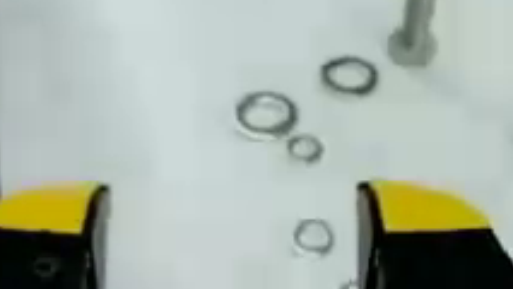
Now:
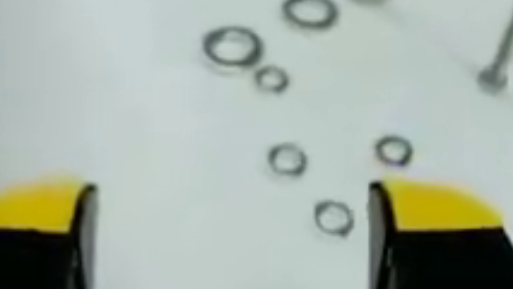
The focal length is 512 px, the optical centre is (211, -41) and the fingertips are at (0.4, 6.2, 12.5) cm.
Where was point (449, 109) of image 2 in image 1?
[491, 180]
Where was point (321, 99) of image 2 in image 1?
[356, 171]
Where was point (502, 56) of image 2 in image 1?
out of view
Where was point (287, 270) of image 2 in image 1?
out of view
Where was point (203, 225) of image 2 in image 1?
out of view
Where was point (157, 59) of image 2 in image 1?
[190, 122]
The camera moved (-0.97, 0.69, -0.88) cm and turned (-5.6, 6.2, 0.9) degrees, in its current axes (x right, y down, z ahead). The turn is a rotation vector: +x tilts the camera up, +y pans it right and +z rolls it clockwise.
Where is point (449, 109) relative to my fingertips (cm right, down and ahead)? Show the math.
In image 1: (491, 180)
Lens distortion: too large to triangulate
Depth ≈ 23.4 cm
Right of the camera ≈ 12.2 cm
Down from the camera ≈ 7.7 cm
Offset = (right, down, depth) − fingertips = (12.2, 7.7, 23.4) − (0.4, 6.2, 12.5) = (11.8, 1.5, 10.9) cm
Between the fingers? no
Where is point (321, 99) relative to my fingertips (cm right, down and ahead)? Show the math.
In image 1: (356, 171)
Lens distortion: too large to triangulate
Depth ≈ 24.6 cm
Right of the camera ≈ 5.5 cm
Down from the camera ≈ 7.0 cm
Offset = (right, down, depth) − fingertips = (5.5, 7.0, 24.6) − (0.4, 6.2, 12.5) = (5.1, 0.8, 12.1) cm
Between the fingers? no
